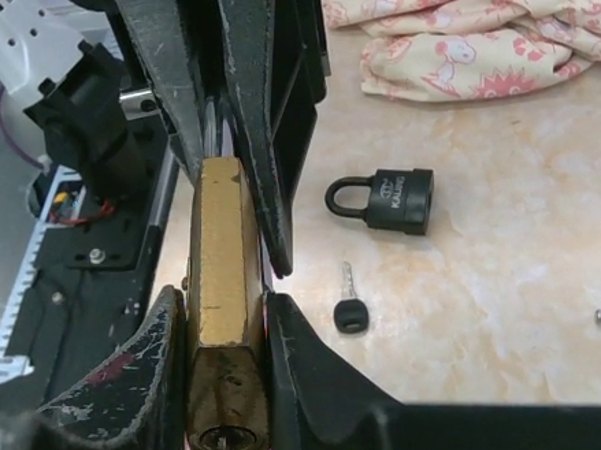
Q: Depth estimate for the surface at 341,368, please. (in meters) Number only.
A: 0.094
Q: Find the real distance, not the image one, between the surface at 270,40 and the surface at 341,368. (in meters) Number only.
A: 0.099
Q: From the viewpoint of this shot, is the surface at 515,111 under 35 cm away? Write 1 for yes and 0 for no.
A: 0
